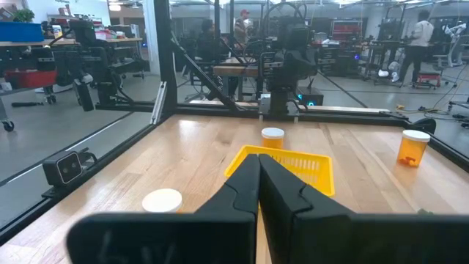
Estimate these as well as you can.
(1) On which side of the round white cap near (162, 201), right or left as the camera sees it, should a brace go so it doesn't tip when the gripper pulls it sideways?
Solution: Right
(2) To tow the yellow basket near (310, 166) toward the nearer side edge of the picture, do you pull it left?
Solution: No
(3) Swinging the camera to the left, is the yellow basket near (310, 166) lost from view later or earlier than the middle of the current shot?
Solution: Earlier
